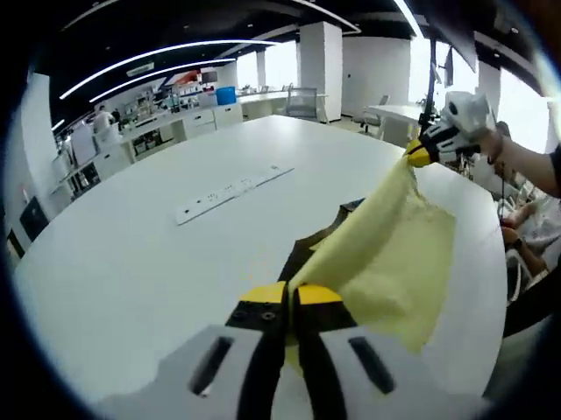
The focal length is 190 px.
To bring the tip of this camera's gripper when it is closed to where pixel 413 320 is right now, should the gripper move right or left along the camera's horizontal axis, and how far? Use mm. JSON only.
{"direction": "right", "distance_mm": 139}

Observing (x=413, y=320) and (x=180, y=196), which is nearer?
(x=413, y=320)

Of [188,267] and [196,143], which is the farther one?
[196,143]

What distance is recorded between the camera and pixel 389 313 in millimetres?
148

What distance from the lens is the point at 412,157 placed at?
26.0 centimetres

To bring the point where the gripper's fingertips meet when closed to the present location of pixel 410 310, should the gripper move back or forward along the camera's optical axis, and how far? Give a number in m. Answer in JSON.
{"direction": "forward", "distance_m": 0.025}

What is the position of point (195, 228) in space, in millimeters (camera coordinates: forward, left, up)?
(290, 159, -37)

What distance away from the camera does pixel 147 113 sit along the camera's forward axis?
138.58 inches

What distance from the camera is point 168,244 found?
0.260 metres

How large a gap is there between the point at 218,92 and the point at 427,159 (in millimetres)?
2543

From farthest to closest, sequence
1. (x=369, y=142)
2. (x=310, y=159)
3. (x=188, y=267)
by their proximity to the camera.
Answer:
(x=369, y=142) → (x=310, y=159) → (x=188, y=267)

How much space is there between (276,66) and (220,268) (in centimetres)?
606.5

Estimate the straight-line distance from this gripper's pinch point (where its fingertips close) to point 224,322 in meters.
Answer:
0.114

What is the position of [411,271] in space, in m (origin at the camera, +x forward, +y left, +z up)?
(0.187, -0.156, -0.082)

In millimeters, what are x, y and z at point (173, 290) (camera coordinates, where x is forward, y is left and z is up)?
(196, 153, -112)

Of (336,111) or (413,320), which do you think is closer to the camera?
(413,320)

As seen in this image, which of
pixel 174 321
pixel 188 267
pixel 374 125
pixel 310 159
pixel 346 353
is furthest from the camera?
pixel 374 125

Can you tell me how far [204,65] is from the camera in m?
4.568

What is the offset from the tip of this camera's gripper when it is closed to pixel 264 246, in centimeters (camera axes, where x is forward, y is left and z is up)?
(13.5, 3.2, -0.5)

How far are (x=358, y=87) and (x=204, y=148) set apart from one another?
4.617m

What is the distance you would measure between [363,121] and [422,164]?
2.999 m

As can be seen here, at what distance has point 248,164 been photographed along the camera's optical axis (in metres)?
0.473

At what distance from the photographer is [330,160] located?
0.474 metres

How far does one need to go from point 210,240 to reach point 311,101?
8.887 ft

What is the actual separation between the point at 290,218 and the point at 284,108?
2.885 metres

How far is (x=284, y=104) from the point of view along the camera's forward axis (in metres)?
2.716

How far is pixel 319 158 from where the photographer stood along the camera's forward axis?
0.483 metres
